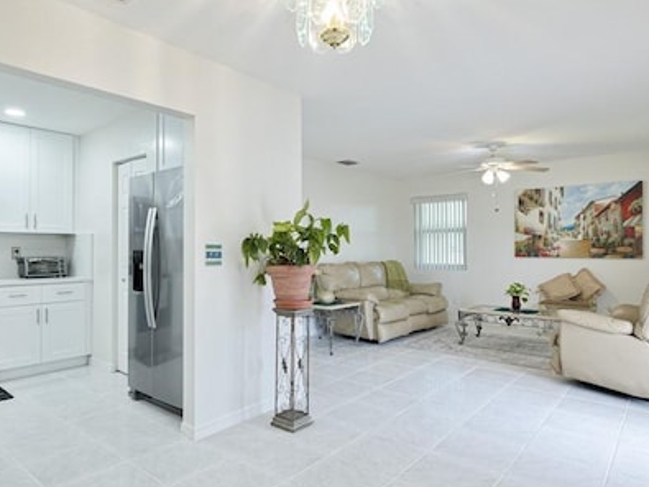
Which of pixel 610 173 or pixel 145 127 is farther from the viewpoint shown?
pixel 610 173

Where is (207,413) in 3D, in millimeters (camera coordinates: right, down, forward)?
(-784, 1126, 3005)

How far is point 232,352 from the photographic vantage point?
10.5 ft

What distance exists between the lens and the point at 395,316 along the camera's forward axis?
6.05m

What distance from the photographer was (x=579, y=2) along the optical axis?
246cm

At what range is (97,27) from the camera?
239cm

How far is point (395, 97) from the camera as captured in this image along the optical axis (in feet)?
12.8

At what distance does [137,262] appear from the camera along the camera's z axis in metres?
3.71

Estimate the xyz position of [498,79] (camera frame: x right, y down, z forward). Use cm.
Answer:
(128, -122, 355)

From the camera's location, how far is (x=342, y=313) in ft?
20.2

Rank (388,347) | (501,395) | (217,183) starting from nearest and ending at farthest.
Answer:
(217,183)
(501,395)
(388,347)

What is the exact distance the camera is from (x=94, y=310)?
15.5ft

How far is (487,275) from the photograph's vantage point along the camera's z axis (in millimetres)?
7420

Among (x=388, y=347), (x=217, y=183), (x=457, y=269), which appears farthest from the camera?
(x=457, y=269)

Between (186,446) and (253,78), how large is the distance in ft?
8.35

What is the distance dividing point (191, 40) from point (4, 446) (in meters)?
2.75

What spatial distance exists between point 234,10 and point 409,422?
9.35 feet

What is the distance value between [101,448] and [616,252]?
6.47 metres

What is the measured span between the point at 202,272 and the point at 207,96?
3.85ft

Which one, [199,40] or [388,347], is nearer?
[199,40]

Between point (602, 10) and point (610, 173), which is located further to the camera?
point (610, 173)

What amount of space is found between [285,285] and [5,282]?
2880 mm

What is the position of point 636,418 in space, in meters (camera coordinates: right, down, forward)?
(2.22, 1.26, 3.49)
